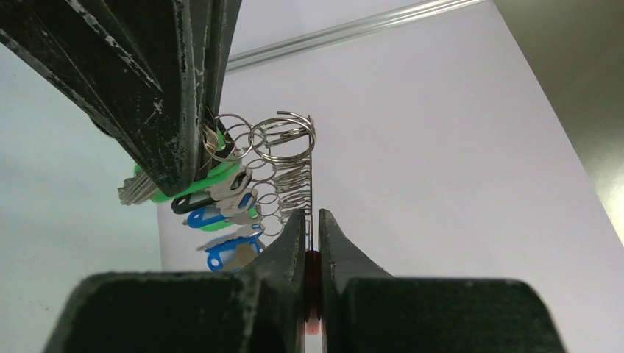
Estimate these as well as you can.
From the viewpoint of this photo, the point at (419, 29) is 784 mm away.
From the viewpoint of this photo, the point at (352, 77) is 775 mm away.
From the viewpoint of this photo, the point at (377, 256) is 656 mm away.
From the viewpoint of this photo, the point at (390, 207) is 678 mm away.
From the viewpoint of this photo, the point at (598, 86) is 1387 mm away.
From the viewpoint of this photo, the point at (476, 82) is 724 mm away.
